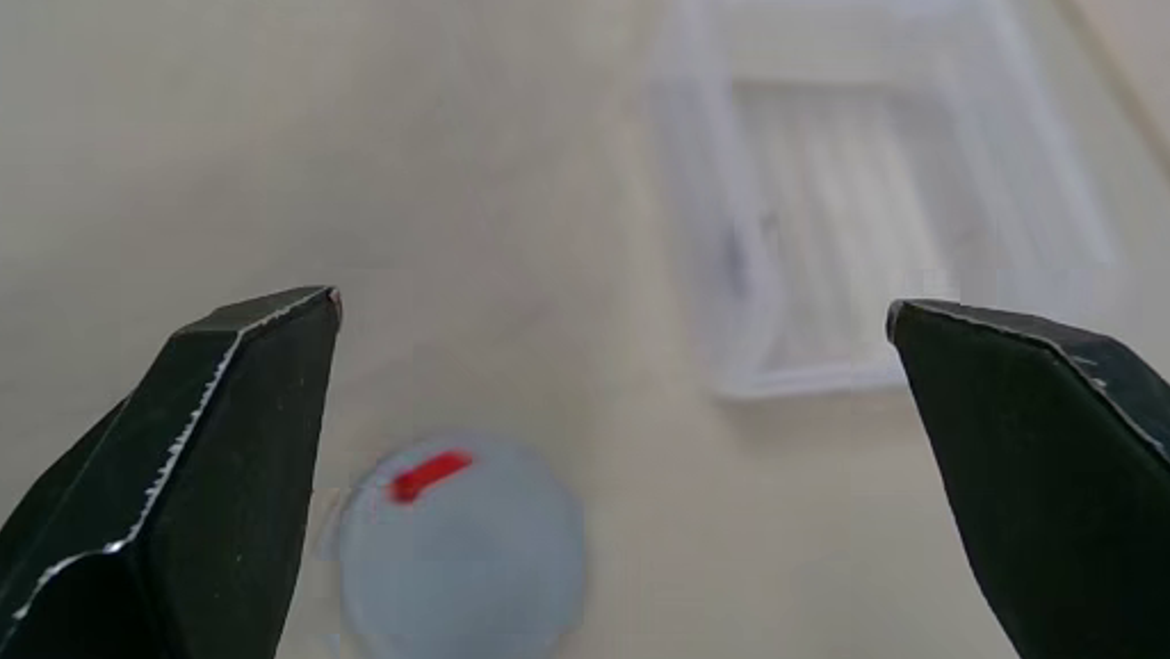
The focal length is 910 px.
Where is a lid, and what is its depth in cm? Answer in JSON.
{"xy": [461, 552], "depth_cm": 17.7}
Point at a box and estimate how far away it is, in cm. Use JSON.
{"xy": [867, 199], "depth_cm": 25.7}
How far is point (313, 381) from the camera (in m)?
0.10
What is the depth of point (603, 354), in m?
0.21
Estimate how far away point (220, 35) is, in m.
0.21
